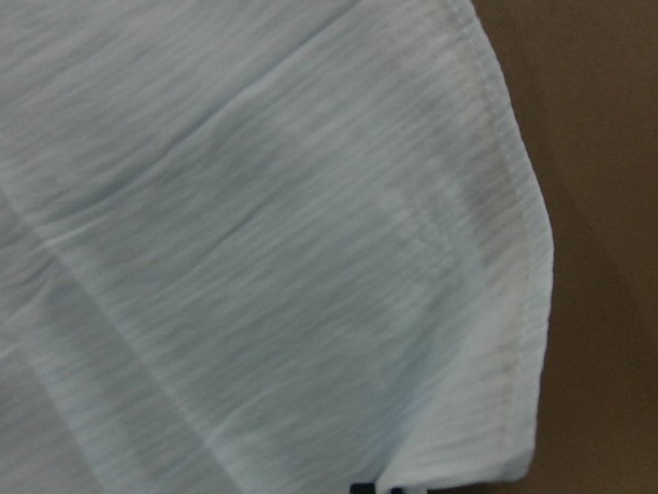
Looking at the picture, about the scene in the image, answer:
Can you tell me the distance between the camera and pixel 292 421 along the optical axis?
15.6cm

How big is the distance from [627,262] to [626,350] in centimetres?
2.8

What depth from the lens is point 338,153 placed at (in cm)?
16.2

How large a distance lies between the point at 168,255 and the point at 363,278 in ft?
0.208

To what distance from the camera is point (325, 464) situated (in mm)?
154

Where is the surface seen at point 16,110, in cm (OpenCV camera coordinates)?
(-10.4, -4.6, 16.6)

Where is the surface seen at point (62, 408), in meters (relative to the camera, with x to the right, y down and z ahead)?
(-0.084, 0.051, 0.158)

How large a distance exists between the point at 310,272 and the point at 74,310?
7.7 cm

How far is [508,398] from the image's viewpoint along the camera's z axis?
151 mm

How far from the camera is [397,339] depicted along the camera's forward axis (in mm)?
157

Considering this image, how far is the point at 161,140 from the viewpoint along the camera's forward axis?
0.163m

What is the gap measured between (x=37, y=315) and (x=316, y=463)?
10.1 centimetres

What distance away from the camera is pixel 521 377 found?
153 millimetres

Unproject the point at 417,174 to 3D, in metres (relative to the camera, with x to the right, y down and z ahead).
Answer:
(0.029, -0.023, 0.161)

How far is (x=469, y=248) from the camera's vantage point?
16.0 centimetres

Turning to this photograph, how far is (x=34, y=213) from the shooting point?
0.530 ft

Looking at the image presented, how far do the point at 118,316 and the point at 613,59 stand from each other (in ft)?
0.601

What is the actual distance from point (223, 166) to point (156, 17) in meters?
0.056
